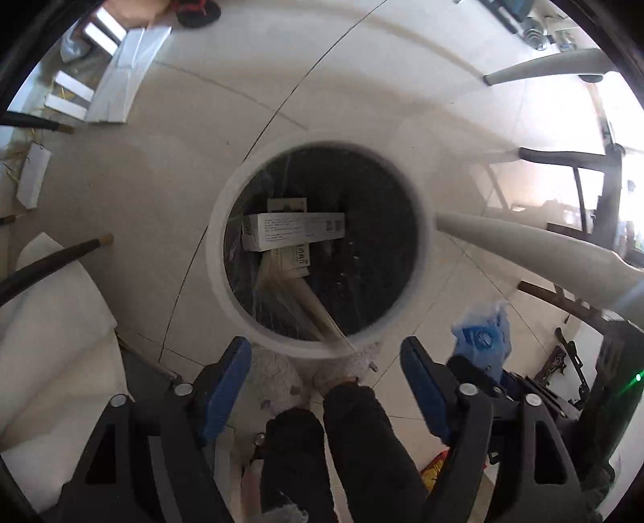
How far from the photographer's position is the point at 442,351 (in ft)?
2.38

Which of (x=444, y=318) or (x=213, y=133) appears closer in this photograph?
(x=213, y=133)

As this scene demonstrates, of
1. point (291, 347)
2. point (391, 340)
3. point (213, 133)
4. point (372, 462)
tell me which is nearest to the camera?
point (291, 347)

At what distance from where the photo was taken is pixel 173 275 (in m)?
0.46

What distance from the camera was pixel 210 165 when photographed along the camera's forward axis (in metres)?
0.41

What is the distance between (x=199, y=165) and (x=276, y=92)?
21.4 centimetres

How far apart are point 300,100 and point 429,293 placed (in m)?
0.57

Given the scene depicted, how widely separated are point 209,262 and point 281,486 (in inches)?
14.89

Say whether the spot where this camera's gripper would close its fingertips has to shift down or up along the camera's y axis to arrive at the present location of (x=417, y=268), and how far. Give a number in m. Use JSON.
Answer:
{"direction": "up", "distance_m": 0.044}

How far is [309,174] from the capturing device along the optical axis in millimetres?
305

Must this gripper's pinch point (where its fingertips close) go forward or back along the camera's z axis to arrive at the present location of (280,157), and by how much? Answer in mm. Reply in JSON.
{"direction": "forward", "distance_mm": 90}

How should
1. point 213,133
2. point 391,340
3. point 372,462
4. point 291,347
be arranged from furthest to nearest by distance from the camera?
1. point 391,340
2. point 213,133
3. point 372,462
4. point 291,347

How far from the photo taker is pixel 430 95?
468 millimetres

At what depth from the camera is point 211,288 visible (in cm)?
48.8

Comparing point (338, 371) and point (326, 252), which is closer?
point (326, 252)

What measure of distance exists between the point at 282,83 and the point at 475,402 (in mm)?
563

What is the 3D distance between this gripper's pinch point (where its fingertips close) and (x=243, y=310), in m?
0.15

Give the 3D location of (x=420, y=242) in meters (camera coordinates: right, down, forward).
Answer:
(0.112, -0.039, 0.279)

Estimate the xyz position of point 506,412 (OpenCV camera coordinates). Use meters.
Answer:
(0.067, 0.051, 0.064)

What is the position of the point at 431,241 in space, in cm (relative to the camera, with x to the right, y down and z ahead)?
(12.3, -4.0, 27.0)

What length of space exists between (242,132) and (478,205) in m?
0.63

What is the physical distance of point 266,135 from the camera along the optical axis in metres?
0.42

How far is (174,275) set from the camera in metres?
0.46

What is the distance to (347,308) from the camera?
342 mm

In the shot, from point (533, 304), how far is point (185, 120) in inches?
55.02

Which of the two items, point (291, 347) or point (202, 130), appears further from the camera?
point (202, 130)

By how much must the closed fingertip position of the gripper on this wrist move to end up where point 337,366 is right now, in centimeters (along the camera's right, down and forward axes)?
(2.9, 17.0, 40.8)
